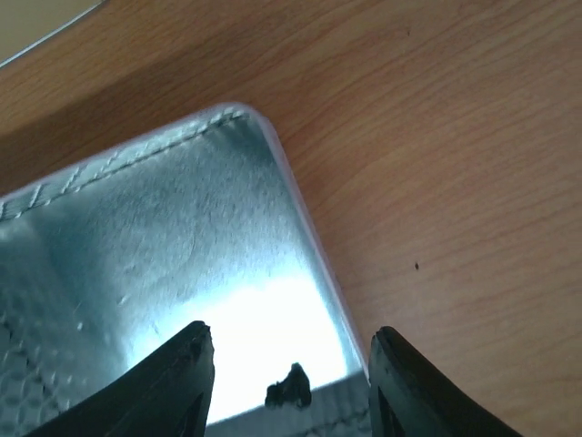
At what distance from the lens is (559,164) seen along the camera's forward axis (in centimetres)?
17.2

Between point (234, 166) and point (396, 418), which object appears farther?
point (234, 166)

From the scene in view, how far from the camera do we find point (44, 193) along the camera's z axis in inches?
6.97

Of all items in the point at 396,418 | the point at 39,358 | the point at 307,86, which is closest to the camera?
the point at 396,418

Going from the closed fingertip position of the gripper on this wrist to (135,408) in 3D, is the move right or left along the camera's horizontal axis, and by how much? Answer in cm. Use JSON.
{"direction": "left", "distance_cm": 2.4}

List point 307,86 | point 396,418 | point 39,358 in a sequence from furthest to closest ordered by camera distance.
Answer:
point 39,358
point 307,86
point 396,418

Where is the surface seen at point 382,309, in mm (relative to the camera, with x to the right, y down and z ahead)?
(49, 49, 188)

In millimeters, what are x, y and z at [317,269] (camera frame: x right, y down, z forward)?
(14, 27, 182)

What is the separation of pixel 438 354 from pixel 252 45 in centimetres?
18.5

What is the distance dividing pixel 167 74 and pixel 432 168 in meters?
0.135

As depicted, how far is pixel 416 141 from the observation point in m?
0.171

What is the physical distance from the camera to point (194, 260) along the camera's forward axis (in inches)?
7.17

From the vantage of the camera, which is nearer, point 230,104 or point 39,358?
point 230,104

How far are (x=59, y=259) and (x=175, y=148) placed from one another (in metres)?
0.086

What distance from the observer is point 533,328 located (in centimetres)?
18.9

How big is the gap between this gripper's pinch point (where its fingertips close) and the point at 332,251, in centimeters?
9.0

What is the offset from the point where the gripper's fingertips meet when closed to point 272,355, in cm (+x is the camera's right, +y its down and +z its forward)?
(-1.1, 4.2, 9.7)

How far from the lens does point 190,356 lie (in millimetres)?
73

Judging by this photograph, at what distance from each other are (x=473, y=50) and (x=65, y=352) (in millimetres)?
260

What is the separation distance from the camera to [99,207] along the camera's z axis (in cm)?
17.8

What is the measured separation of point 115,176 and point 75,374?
0.115m

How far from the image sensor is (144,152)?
0.562ft

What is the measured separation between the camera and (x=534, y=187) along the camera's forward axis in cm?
17.4

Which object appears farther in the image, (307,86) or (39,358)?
(39,358)

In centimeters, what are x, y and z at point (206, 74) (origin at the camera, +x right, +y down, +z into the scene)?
(-3.9, -6.7, 16.6)

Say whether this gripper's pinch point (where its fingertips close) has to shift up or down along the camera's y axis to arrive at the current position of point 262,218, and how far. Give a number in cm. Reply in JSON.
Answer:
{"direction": "up", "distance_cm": 3.2}

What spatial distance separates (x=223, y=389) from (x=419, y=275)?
12.4cm
